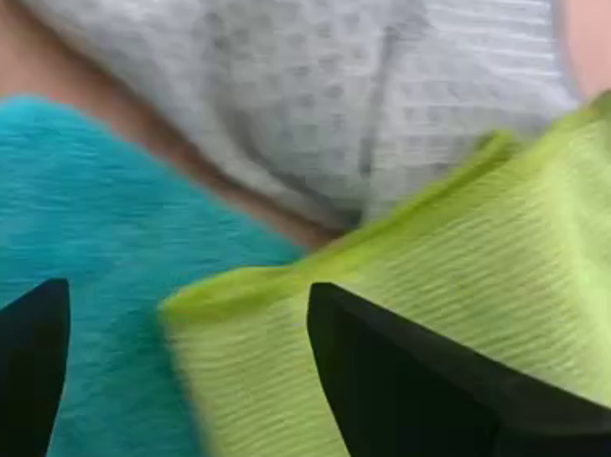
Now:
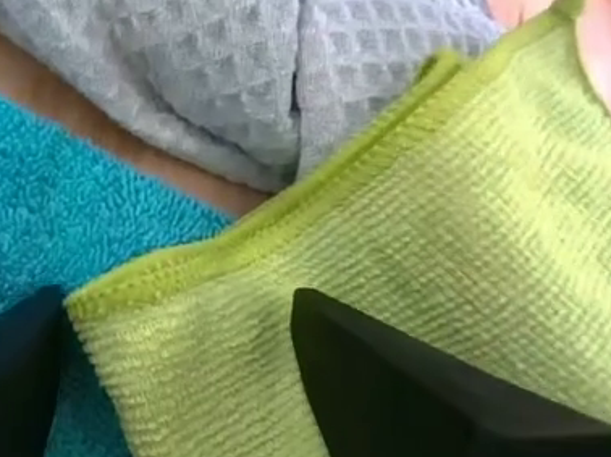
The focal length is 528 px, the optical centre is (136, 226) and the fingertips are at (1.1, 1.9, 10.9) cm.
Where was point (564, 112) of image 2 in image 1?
[608, 187]
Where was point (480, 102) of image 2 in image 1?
[524, 180]
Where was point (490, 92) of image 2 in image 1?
[534, 172]
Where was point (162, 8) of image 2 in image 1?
[261, 82]
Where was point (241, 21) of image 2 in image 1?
[327, 96]
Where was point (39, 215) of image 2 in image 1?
[144, 232]
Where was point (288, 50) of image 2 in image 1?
[363, 122]
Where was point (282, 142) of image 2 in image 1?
[351, 194]
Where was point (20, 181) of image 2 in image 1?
[133, 204]
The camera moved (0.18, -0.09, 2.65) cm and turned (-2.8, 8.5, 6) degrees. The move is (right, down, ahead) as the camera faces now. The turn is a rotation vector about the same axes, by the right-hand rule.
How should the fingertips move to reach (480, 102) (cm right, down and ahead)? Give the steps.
Same point in image 1: (524, 180)
Lens distortion: small
With the camera's turn undone = (524, 180) rotated by (2.8, -8.5, -6) degrees = (409, 126)
Parallax in x = 409 - 480 = -71 px
Pixels from centre = 409 - 136 = 273 px
Depth = (focal length * move right - pixels from centre * move ahead) / parallax = (528 * 0.18 - 273 * 2.65) / (-71) = (95.04 - 723.45) / (-71) = -628.41 / (-71) = 8.9 cm
Right of the camera = (x - centre x) * depth / focal length = (480 - 136) * 8.9 / 528 = 5.8 cm
Down from the camera = (y - centre y) * depth / focal length = (102 - 226) * 8.9 / 528 = -2.1 cm
From the fingertips = (right, down, depth) - fingertips = (5.8, -2.1, 8.9) - (1.1, 1.9, 10.9) = (4.7, -4.0, -2.0) cm
Between the fingers? no
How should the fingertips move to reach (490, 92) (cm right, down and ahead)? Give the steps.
Same point in image 1: (534, 172)
Lens distortion: small
With the camera's turn undone = (534, 172) rotated by (2.8, -8.5, -6) degrees = (417, 118)
Parallax in x = 417 - 490 = -73 px
Pixels from centre = 417 - 136 = 281 px
Depth = (focal length * move right - pixels from centre * move ahead) / parallax = (528 * 0.18 - 281 * 2.65) / (-73) = (95.04 - 744.65) / (-73) = -649.61 / (-73) = 8.9 cm
Right of the camera = (x - centre x) * depth / focal length = (490 - 136) * 8.9 / 528 = 6.0 cm
Down from the camera = (y - centre y) * depth / focal length = (92 - 226) * 8.9 / 528 = -2.3 cm
From the fingertips = (right, down, depth) - fingertips = (6.0, -2.3, 8.9) - (1.1, 1.9, 10.9) = (4.9, -4.2, -2.0) cm
Between the fingers? no
